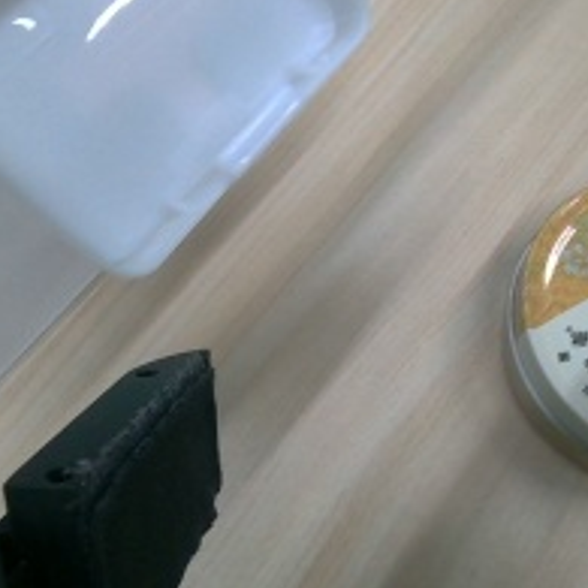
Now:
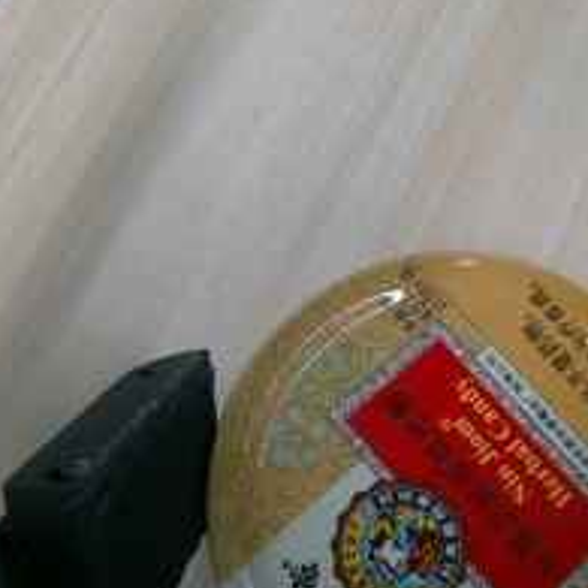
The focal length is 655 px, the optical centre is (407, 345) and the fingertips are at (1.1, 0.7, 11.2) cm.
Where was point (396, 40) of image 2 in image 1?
out of view
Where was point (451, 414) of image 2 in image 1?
out of view
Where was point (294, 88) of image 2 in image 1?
[552, 86]
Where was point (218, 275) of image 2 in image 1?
[494, 189]
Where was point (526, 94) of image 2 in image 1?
out of view
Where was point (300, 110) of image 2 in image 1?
[556, 99]
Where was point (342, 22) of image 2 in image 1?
out of view
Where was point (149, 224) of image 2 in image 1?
[449, 152]
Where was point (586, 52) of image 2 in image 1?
out of view
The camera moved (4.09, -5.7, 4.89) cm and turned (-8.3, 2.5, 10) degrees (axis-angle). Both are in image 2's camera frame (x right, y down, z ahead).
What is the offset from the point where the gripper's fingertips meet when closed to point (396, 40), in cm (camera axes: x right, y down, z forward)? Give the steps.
Same point in image 1: out of view, so can't triangulate
Estimated depth ≈ 13.3 cm
Right of the camera = (x - centre x) * depth / focal length = (396 - 407) * 13.3 / 655 = -0.2 cm
Down from the camera = (y - centre y) * depth / focal length = (40 - 345) * 13.3 / 655 = -6.2 cm
Offset = (right, down, depth) - fingertips = (-0.2, -6.2, 13.3) - (1.1, 0.7, 11.2) = (-1.3, -6.9, 2.1) cm
Is that point where the fingertips would close? no
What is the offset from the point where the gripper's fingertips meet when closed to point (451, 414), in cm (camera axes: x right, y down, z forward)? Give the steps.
Same point in image 1: out of view, so can't triangulate
Estimated depth ≈ 9.2 cm
Right of the camera = (x - centre x) * depth / focal length = (451 - 407) * 9.2 / 655 = 0.6 cm
Down from the camera = (y - centre y) * depth / focal length = (414 - 345) * 9.2 / 655 = 1.0 cm
Offset = (right, down, depth) - fingertips = (0.6, 1.0, 9.2) - (1.1, 0.7, 11.2) = (-0.5, 0.3, -2.0) cm
Is that point where the fingertips would close? yes
